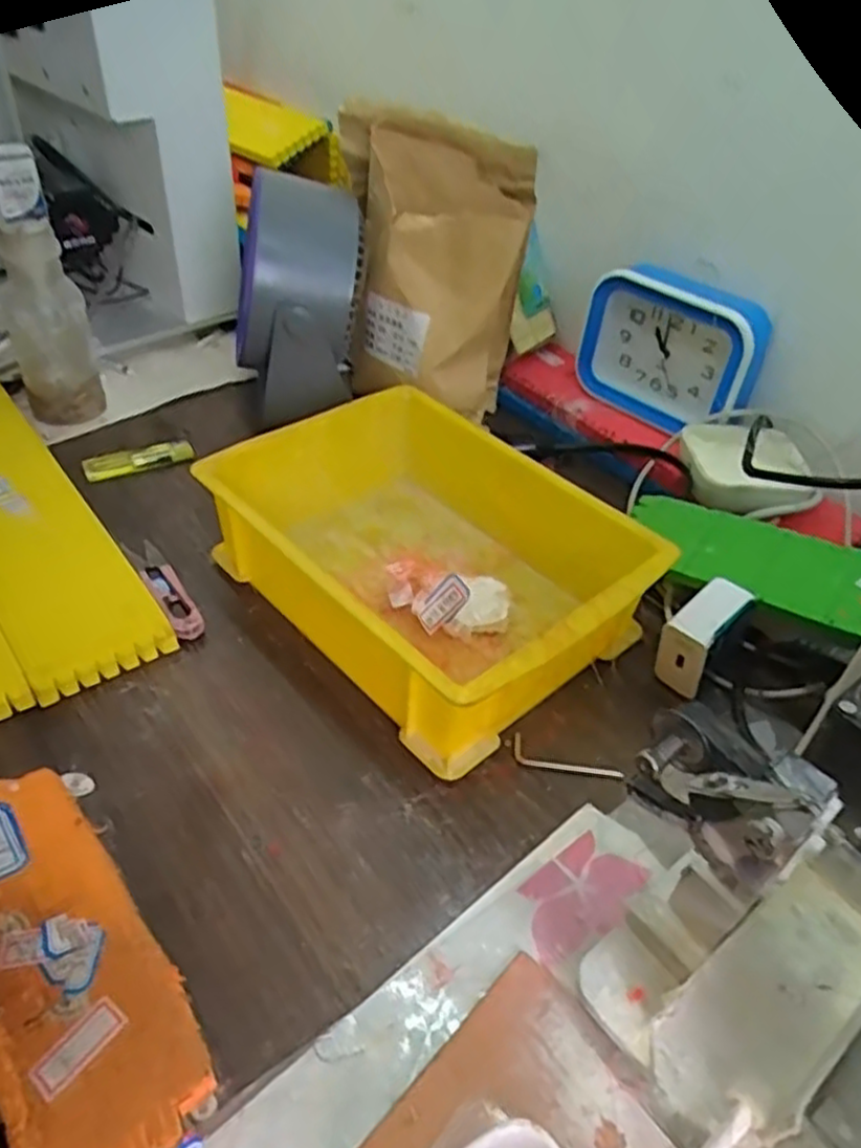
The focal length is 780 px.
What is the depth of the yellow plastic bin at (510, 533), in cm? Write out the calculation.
Edges: (198, 460), (496, 750)
True span ≈ 26.0 cm
Apparent span = √((496 − 198)² + (750 − 460)²) = 416 px
Distance = focal length × true span ÷ apparent span = 780 × 26.0 ÷ 416 = 48.8 cm
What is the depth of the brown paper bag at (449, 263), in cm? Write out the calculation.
Edges: (439, 115), (439, 402)
True span ≈ 22.4 cm
Apparent span = 402 − 115 = 287 px
Distance = focal length × true span ÷ apparent span = 780 × 22.4 ÷ 287 = 60.9 cm
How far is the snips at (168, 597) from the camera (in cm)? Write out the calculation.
Edges: (143, 544), (201, 638)
True span ≈ 6.9 cm
Apparent span = √((201 − 143)² + (638 − 544)²) = 110 px
Distance = focal length × true span ÷ apparent span = 780 × 6.9 ÷ 110 = 48.9 cm
